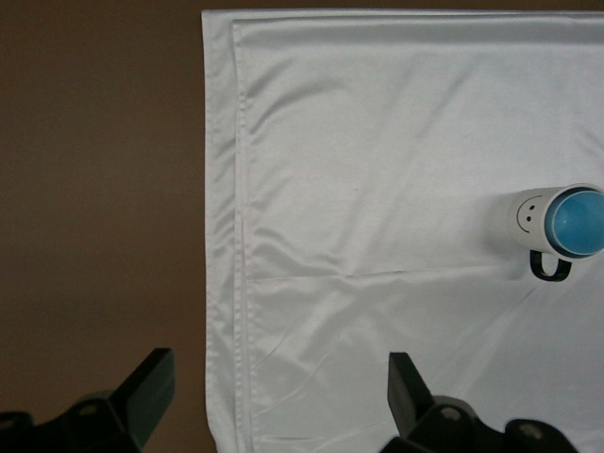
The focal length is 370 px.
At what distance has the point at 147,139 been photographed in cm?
51.4

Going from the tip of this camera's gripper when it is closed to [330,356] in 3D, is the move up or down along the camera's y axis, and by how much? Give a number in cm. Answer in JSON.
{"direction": "down", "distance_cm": 12.3}

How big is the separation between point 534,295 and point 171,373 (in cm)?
54.6

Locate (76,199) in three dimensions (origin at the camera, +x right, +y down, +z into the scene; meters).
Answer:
(-0.328, -0.045, 0.521)

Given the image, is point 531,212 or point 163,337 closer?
point 531,212

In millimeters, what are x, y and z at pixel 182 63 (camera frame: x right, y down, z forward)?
(-170, -232, 505)

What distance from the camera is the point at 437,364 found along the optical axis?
0.539m

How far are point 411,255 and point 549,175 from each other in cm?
22.6

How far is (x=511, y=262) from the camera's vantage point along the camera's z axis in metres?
0.526

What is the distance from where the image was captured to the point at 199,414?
1.798 ft

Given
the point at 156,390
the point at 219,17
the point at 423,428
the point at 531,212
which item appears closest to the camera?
the point at 423,428

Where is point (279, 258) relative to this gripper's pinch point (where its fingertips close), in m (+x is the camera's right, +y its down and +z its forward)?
(-0.026, -0.023, 0.362)

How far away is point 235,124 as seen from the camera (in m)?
0.511

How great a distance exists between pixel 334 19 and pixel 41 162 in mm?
457

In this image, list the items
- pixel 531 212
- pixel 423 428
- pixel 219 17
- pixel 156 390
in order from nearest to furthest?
1. pixel 423 428
2. pixel 156 390
3. pixel 531 212
4. pixel 219 17

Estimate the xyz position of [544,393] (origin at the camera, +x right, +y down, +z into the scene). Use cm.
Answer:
(35.7, 24.3, 54.2)

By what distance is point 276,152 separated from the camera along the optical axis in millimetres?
514

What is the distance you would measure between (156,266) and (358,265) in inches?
11.50

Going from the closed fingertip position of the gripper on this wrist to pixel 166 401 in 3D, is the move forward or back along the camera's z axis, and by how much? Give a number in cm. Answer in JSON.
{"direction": "back", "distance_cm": 1.9}

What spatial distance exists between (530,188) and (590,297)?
0.609ft

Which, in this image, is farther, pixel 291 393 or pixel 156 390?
pixel 291 393

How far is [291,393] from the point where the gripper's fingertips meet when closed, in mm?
419

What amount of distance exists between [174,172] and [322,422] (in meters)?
0.428

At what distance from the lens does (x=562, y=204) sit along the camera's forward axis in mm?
431

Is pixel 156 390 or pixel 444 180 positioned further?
pixel 444 180

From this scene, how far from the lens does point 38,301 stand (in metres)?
0.532

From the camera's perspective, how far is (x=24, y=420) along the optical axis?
101mm
